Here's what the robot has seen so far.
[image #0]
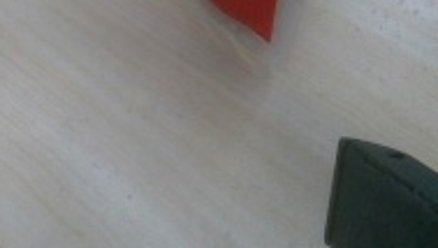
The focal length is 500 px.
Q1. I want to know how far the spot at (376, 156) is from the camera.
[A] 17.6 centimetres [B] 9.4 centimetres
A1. B

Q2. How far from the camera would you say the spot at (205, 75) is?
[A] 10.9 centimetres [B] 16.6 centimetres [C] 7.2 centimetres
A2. B

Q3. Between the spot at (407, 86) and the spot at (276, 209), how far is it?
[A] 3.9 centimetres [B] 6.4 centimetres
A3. B

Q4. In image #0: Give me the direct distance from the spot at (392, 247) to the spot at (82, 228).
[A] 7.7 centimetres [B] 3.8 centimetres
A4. A

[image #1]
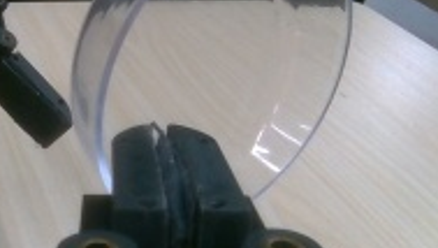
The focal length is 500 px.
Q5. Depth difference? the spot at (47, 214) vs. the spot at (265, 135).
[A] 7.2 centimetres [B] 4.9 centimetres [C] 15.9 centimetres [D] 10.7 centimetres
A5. A

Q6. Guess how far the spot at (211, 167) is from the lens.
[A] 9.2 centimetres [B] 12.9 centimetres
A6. A

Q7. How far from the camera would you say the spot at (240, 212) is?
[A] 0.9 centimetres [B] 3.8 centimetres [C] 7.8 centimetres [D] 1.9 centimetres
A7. C

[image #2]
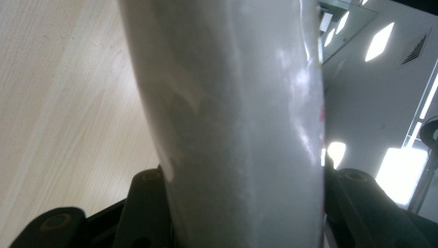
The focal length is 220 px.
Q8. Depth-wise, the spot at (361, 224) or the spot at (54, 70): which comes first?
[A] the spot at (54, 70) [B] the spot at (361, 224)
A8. B

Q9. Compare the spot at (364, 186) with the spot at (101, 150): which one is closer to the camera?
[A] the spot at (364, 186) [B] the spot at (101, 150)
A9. A

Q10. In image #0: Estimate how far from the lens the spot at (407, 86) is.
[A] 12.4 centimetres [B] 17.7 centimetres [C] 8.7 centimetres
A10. B

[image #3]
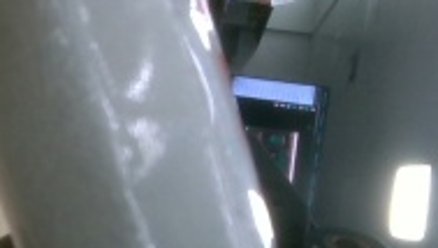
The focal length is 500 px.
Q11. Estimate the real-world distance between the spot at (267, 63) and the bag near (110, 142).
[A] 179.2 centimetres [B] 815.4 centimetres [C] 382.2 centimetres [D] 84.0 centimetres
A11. C

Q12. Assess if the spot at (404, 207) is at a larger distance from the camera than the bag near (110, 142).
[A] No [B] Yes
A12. B

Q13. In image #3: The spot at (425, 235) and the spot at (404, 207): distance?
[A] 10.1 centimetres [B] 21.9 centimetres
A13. B

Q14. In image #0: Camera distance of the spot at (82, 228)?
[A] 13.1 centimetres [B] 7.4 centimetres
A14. A

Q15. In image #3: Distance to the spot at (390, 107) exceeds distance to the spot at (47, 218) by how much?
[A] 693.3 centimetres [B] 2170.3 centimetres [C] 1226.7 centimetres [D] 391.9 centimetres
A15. D

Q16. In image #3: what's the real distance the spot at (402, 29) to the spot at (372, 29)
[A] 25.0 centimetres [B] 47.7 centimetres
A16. A

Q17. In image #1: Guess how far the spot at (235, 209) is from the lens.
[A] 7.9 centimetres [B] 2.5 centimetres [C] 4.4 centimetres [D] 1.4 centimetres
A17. A

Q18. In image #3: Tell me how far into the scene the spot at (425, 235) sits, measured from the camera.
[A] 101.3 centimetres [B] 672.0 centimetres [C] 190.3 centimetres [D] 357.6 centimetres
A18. D

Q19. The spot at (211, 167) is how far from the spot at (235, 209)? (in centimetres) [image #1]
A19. 1.4 centimetres

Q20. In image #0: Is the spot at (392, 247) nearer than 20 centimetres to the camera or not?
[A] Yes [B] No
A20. A

